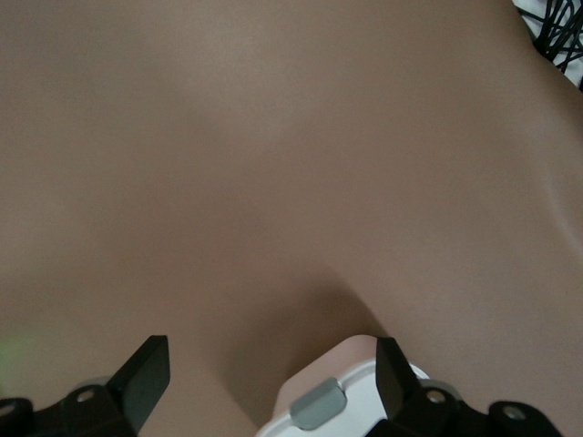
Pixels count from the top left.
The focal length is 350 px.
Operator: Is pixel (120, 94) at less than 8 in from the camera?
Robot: No.
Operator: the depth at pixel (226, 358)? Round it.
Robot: 22 in, roughly.
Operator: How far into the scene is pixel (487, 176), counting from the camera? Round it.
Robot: 20 in, roughly.
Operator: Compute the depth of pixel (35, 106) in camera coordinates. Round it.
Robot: Estimated at 21 in.
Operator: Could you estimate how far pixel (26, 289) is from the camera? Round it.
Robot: About 22 in from the camera.
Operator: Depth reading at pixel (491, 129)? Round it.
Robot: Depth: 20 in.
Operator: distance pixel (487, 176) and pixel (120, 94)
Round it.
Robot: Around 22 in.
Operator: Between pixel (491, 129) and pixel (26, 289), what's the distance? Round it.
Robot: Straight line: 29 in.
